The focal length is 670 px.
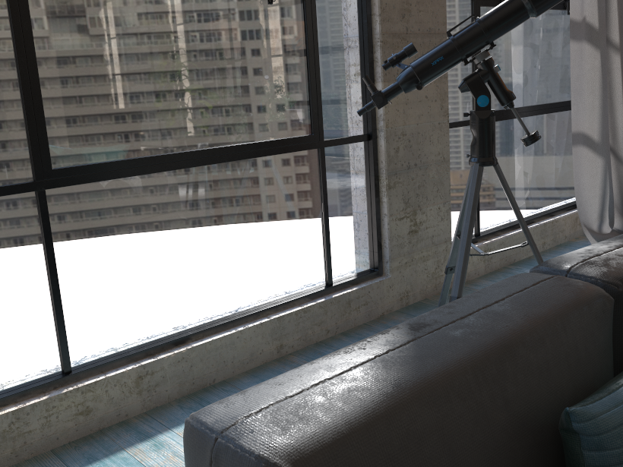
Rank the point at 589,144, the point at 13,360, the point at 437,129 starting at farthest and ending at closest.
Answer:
the point at 589,144 > the point at 437,129 > the point at 13,360

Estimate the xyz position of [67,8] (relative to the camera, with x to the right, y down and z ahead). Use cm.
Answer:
(-74, -68, 205)

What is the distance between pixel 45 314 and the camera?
84.0 inches

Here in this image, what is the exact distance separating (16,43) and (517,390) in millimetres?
1704

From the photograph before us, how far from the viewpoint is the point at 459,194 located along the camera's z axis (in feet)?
11.4

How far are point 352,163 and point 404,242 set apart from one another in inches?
18.5

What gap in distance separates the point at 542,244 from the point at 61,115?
287 cm

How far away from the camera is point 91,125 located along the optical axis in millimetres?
2147

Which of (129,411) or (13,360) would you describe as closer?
(13,360)

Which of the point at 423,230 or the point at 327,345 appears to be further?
the point at 423,230

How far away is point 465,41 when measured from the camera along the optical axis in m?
2.30

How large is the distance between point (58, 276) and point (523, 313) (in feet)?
5.09

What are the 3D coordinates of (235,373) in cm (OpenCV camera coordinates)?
(-29, 53, 256)

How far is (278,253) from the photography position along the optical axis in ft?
8.93

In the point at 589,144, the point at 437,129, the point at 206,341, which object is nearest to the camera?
the point at 206,341

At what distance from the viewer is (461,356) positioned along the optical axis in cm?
95

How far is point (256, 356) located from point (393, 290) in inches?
31.2

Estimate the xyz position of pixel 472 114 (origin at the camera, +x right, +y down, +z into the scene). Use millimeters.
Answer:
(573, -423, 2368)

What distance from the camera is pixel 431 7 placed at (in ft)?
9.95

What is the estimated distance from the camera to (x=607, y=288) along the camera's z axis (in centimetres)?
126

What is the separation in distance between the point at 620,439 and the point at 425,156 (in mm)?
2312

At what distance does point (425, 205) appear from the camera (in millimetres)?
3182

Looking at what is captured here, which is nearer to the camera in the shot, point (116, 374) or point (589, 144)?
point (116, 374)
